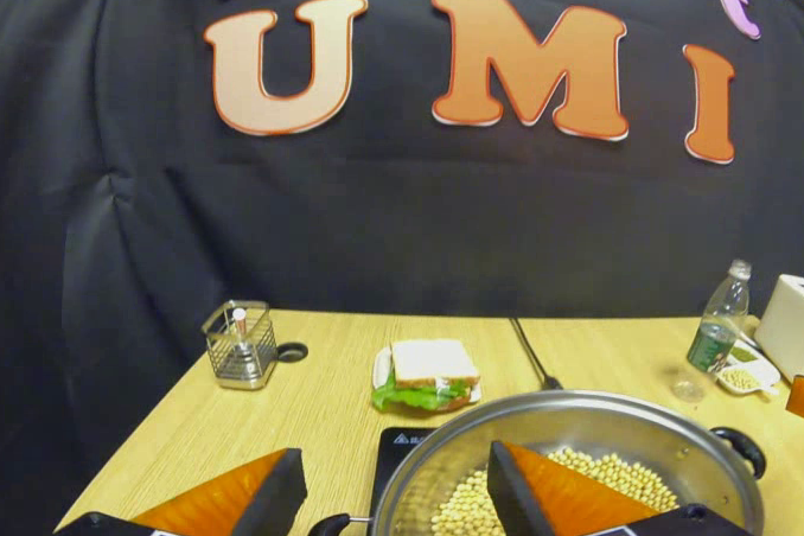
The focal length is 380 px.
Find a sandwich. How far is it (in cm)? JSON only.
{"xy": [434, 374], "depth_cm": 44.2}
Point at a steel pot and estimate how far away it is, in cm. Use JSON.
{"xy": [592, 421], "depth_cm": 25.7}
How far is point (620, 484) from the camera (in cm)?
22.5
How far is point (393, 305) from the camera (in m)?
0.746
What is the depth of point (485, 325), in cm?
61.8
